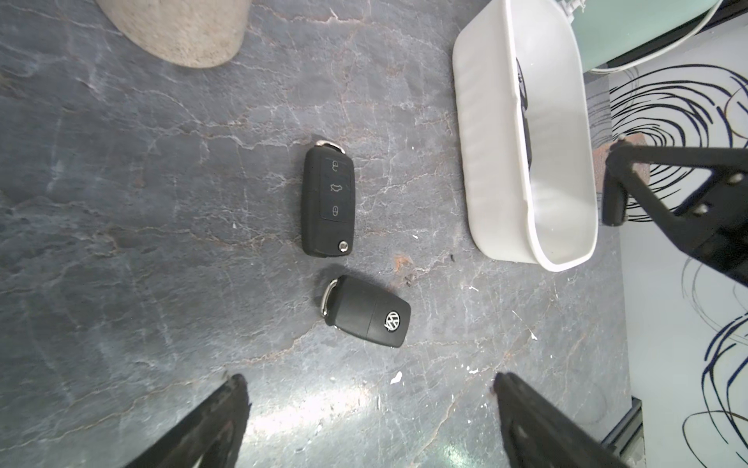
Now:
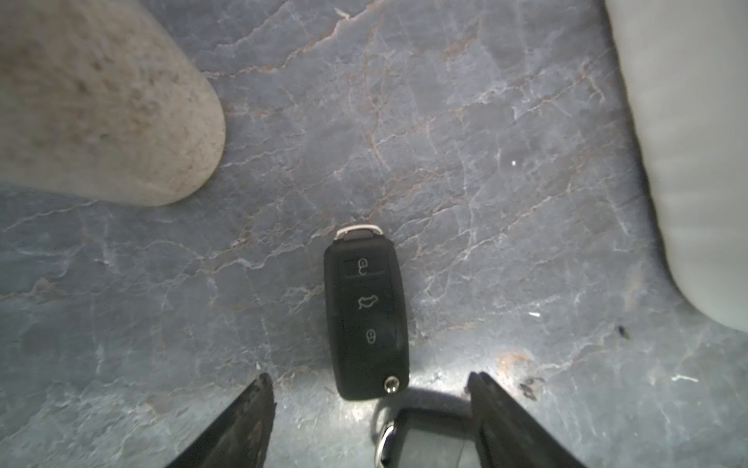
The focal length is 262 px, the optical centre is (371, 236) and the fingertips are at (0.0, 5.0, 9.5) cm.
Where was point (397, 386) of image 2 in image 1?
[346, 248]
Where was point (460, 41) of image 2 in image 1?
[394, 69]
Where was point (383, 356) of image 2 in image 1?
[341, 227]
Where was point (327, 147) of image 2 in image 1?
[313, 88]
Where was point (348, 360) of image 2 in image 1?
[319, 222]
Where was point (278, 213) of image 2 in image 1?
[271, 115]
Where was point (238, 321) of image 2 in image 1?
[223, 184]
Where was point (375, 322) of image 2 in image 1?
[338, 202]
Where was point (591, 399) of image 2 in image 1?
[436, 292]
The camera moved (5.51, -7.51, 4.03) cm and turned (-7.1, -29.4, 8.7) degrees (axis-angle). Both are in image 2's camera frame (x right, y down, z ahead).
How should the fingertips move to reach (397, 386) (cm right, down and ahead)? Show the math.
In image 1: (346, 248)
Lens distortion: small
With the camera's turn undone = (346, 248) rotated by (7.1, 29.4, -8.7) degrees = (487, 207)
Shift in y = 207 − 386 = -179 px
Pixels from centre = 207 − 236 = -29 px
Depth = (focal length × move down − pixels from centre × move ahead) / shift = (262 × (-7.51) − (-29) × 4.03) / (-179) = (-1967.62 − (-116.87)) / (-179) = -1850.75 / (-179) = 10.3 cm
Right of the camera ≈ 1.0 cm
Down from the camera ≈ 5.5 cm
Offset = (right, down, depth) − fingertips = (1.0, 5.5, 10.3) − (0.0, 5.0, 9.5) = (1.0, 0.5, 0.8) cm
Between the fingers? yes
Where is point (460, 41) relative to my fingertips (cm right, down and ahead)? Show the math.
In image 1: (394, 69)
Lens distortion: small
With the camera's turn undone = (394, 69) rotated by (7.1, 29.4, -8.7) degrees = (522, -33)
Shift in y = -33 − 41 = -74 px
Pixels from centre = -33 − 236 = -269 px
Depth = (focal length × move down − pixels from centre × move ahead) / shift = (262 × (-7.51) − (-269) × 4.03) / (-74) = (-1967.62 − (-1084.07)) / (-74) = -883.55 / (-74) = 11.9 cm
Right of the camera ≈ 4.1 cm
Down from the camera ≈ -8.3 cm
Offset = (right, down, depth) − fingertips = (4.1, -8.3, 11.9) − (0.0, 5.0, 9.5) = (4.1, -13.3, 2.4) cm
Between the fingers? no
